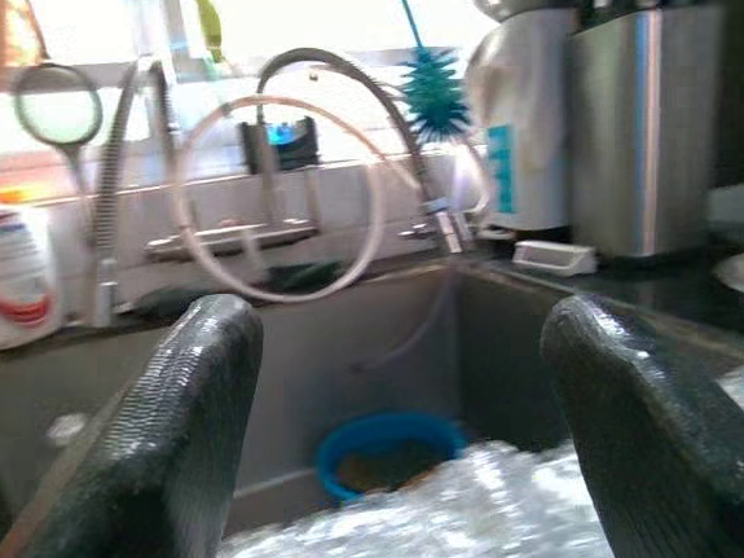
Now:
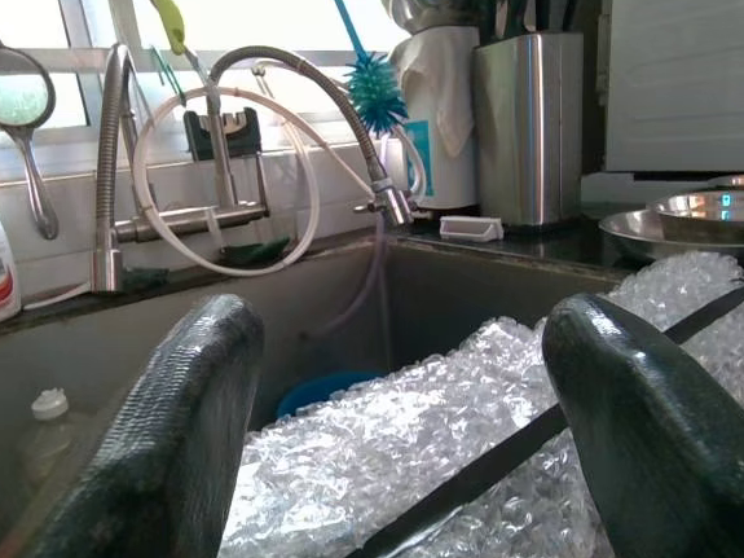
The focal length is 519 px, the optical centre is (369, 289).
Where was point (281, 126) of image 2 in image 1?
[343, 134]
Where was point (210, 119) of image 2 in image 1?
[257, 130]
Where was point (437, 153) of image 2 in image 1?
[520, 164]
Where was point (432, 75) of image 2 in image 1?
[517, 71]
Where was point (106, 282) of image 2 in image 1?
[96, 318]
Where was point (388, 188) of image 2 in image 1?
[441, 210]
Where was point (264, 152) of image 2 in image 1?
[323, 163]
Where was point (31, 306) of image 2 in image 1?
[72, 324]
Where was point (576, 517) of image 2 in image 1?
out of view
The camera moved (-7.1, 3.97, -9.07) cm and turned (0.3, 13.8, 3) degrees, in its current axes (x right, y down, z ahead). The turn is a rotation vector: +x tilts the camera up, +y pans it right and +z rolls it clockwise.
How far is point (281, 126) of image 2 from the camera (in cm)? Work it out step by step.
In image 1: (343, 134)
Lens distortion: small
Corrected for the turn = (343, 134) rotated by (-0.3, -13.8, -3) degrees = (205, 135)
Disparity in x = 205 - 281 = -76 px
Pixels from centre = 205 - 369 = -164 px
Depth = (focal length * move right - pixels from centre * move ahead) / disparity = (519 * (-7.1) - (-164) * (-9.07)) / (-76) = (-3684.9 - 1487.48) / (-76) = -5172.38 / (-76) = 68.1 cm
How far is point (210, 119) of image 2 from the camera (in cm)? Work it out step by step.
In image 1: (257, 130)
Lens distortion: small
Corrected for the turn = (257, 130) rotated by (-0.3, -13.8, -3) degrees = (107, 129)
Disparity in x = 107 - 210 = -103 px
Pixels from centre = 107 - 369 = -262 px
Depth = (focal length * move right - pixels from centre * move ahead) / disparity = (519 * (-7.1) - (-262) * (-9.07)) / (-103) = (-3684.9 - 2376.34) / (-103) = -6061.24 / (-103) = 58.8 cm
